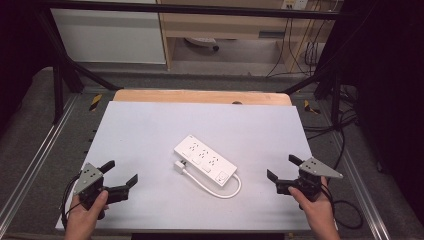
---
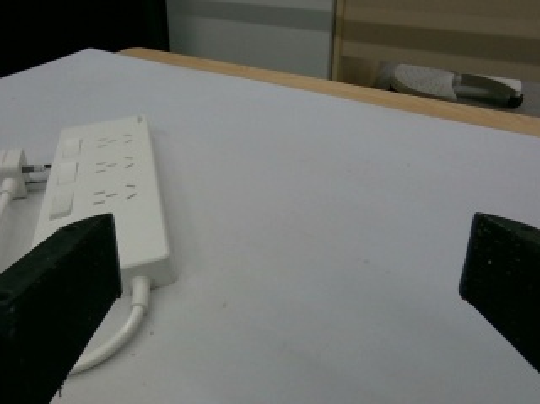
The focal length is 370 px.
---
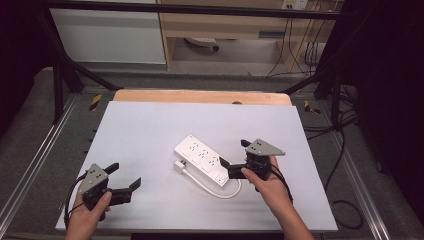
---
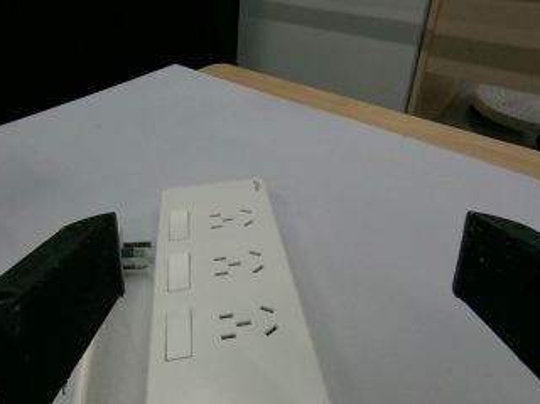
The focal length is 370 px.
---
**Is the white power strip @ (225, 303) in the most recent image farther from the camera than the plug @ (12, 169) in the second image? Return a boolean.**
false

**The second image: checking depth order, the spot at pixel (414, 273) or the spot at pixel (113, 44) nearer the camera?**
spot at pixel (414, 273)

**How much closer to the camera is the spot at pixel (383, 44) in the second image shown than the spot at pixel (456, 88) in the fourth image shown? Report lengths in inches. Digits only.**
16.9

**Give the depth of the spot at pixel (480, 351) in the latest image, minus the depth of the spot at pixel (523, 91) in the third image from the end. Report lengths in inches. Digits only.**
-55.6

